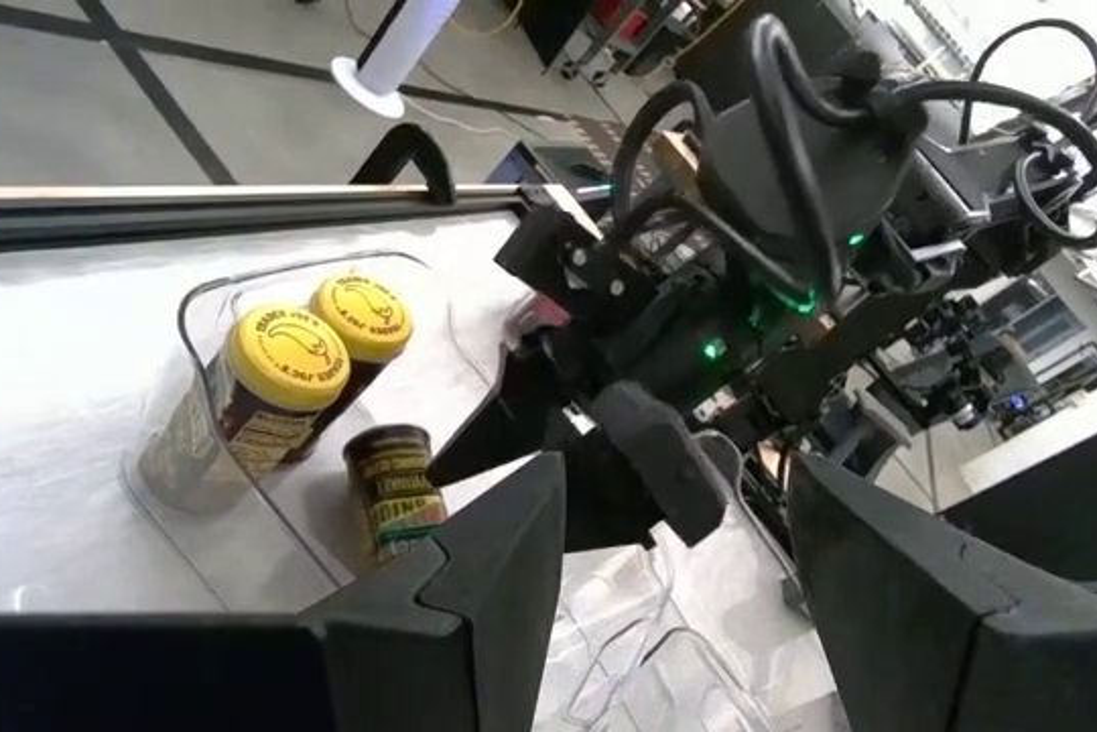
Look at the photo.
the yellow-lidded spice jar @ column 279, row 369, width Approximately 1.8 inches
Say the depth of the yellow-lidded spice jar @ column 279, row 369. Approximately 10.7 inches
